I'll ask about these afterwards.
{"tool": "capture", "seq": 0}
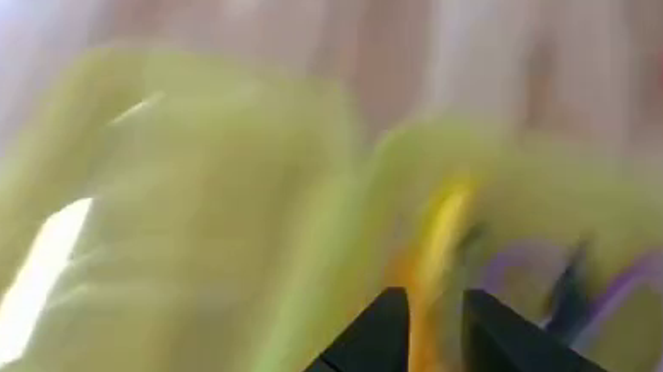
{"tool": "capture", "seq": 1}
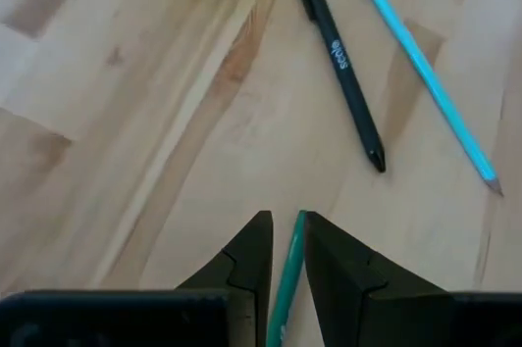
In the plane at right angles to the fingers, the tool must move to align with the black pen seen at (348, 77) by 4.0 cm to the right and 4.5 cm up.
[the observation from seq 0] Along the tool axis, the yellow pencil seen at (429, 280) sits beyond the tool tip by 10.0 cm.
